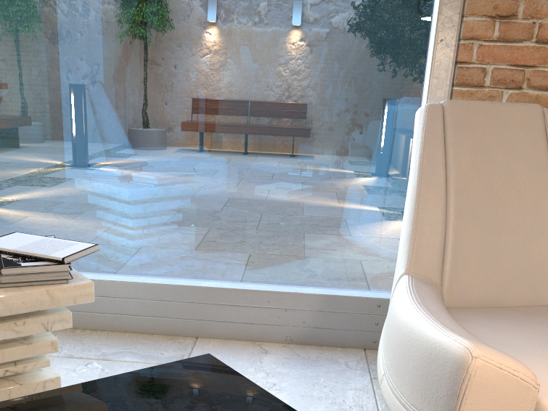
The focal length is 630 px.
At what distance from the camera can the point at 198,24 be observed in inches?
96.5

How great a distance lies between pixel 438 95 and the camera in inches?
94.2

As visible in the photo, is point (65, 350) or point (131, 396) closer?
point (131, 396)

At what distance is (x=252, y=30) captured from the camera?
8.03 feet

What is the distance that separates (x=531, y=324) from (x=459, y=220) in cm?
38

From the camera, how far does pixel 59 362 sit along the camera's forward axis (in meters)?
2.27

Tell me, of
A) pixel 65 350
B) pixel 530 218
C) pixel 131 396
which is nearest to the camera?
pixel 131 396

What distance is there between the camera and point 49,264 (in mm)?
1578

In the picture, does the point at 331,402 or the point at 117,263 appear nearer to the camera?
the point at 331,402

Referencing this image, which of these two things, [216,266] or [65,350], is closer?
[65,350]

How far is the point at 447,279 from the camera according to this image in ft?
6.19

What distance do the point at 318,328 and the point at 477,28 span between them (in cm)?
123

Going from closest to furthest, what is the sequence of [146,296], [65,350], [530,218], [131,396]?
[131,396]
[530,218]
[65,350]
[146,296]

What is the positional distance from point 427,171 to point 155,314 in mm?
1266

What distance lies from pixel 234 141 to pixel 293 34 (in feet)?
1.44

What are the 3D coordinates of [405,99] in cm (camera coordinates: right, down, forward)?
(49, -38, 246)

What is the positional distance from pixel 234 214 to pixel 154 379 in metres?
1.20

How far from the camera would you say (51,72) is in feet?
8.21

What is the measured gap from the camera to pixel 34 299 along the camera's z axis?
5.07ft

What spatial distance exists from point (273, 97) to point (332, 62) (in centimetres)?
25

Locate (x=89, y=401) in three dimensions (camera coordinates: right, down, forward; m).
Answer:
(-0.40, 0.42, 1.30)

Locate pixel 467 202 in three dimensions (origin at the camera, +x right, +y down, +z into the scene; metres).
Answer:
(0.58, 0.00, 1.95)

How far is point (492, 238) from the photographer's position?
6.42 feet
